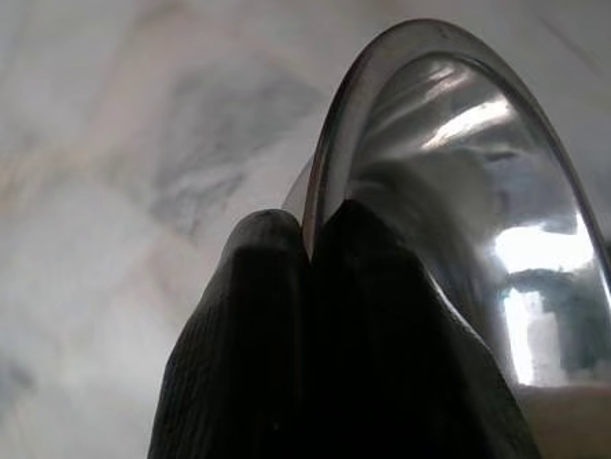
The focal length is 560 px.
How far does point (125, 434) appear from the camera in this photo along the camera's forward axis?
79.2 cm

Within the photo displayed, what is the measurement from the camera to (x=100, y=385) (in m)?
0.789

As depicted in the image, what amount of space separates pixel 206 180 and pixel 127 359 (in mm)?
279

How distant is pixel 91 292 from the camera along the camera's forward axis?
30.52 inches

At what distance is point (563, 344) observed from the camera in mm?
202

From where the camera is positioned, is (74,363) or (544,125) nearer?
(544,125)

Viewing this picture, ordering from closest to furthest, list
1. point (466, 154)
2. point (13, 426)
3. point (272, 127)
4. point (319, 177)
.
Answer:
point (319, 177)
point (466, 154)
point (272, 127)
point (13, 426)

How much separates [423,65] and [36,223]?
2.526ft

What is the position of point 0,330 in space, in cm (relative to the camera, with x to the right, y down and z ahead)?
(-45.5, 15.1, 80.8)

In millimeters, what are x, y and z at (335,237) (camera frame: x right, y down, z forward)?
(4, 1, 81)

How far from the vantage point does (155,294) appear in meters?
0.754

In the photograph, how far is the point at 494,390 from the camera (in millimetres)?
66

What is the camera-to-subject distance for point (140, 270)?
2.481 ft

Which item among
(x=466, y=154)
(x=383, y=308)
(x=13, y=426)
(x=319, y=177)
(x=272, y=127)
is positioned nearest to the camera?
(x=383, y=308)

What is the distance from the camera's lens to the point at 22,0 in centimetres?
76.2

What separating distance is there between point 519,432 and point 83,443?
86.7cm

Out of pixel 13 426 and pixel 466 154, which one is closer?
pixel 466 154

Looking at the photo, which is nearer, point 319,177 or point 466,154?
point 319,177

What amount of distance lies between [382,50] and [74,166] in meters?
0.738

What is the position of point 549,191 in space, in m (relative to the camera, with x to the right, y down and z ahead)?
(0.086, -0.013, 0.200)

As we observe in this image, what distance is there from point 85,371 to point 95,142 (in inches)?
12.95

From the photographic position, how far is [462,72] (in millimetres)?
157

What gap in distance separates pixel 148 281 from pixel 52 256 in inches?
6.11
